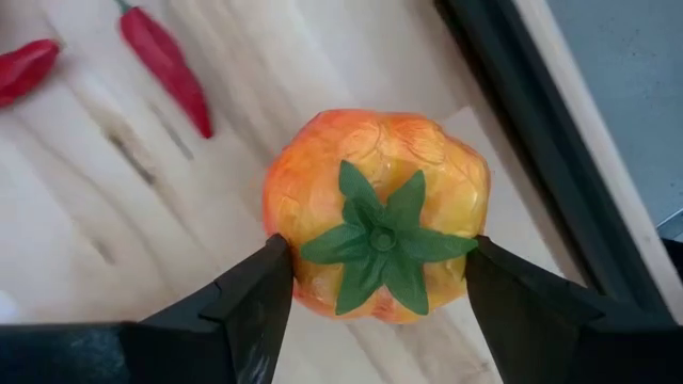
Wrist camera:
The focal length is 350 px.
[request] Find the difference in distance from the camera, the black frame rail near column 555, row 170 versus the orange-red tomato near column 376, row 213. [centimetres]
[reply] 5.7 cm more distance.
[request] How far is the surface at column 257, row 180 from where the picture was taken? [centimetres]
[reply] Around 15.5 cm.
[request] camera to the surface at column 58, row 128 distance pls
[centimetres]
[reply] Approximately 14.4 cm.
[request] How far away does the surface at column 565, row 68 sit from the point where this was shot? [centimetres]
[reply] Roughly 15.6 cm.
